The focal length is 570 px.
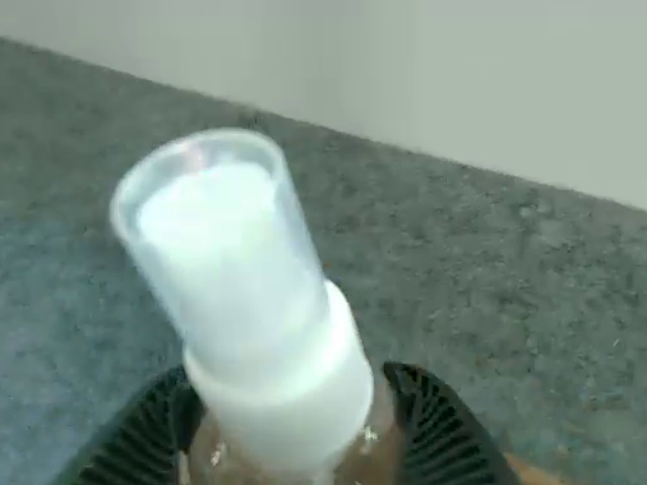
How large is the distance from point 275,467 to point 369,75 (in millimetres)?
201

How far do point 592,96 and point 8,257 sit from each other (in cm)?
24.5

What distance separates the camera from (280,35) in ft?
0.87

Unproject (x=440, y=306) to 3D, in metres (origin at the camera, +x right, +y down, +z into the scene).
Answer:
(0.046, 0.025, 0.224)

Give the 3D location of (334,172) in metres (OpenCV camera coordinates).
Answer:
(0.005, -0.033, 0.271)

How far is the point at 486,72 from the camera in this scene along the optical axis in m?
0.24

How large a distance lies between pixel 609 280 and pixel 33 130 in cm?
27.5

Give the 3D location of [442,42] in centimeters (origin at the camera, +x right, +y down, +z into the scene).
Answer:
(4.8, -8.1, 23.7)

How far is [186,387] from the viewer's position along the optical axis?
0.355 ft

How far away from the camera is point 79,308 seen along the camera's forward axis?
22.4cm

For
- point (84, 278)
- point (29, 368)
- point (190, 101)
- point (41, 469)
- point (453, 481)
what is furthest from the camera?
point (190, 101)

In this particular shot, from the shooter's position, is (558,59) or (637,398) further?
(558,59)

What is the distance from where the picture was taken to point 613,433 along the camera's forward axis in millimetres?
193

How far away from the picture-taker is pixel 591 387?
0.665ft

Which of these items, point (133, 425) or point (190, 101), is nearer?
point (133, 425)

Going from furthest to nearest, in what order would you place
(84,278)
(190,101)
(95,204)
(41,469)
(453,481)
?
(190,101)
(95,204)
(84,278)
(41,469)
(453,481)

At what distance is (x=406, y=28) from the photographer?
240 millimetres

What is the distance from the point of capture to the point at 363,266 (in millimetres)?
237

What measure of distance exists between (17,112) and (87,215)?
88mm

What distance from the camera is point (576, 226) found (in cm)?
24.9

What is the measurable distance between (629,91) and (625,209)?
56 mm

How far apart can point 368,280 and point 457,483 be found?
14.7cm

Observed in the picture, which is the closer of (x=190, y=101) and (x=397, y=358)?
(x=397, y=358)
